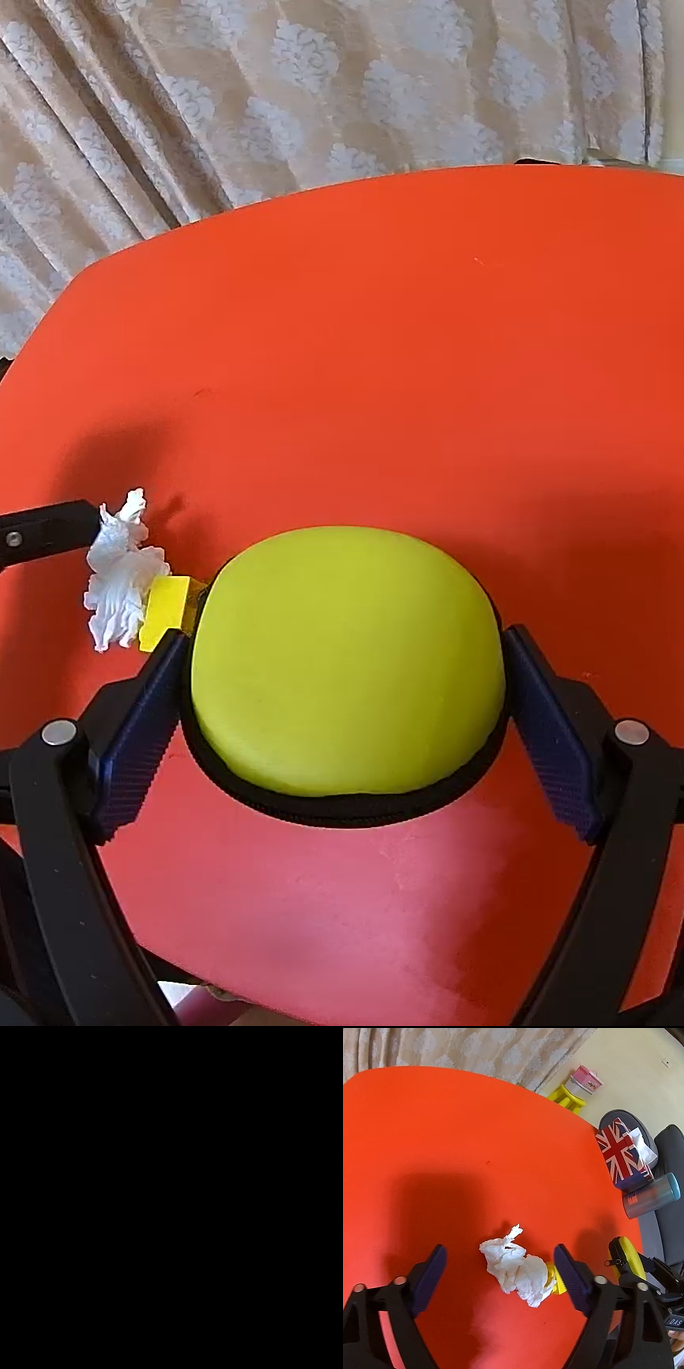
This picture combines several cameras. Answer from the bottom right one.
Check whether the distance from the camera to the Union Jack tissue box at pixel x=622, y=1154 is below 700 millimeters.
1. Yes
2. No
1

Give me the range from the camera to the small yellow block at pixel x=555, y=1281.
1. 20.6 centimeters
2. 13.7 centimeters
2

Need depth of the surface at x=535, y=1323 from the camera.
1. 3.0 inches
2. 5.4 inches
2

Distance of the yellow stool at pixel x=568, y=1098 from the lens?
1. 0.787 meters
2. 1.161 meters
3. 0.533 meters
2

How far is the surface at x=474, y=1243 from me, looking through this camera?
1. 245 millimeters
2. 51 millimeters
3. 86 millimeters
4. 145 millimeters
4

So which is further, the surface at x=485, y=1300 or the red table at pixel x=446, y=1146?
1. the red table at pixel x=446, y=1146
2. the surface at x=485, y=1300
1

